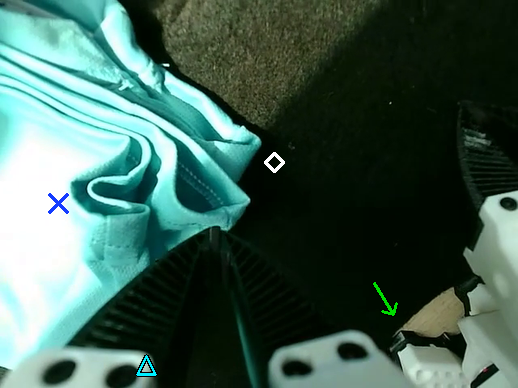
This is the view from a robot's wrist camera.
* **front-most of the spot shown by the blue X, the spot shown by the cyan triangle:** The spot shown by the cyan triangle
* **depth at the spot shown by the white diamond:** 177 millimeters
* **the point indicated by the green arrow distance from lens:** 212 millimeters
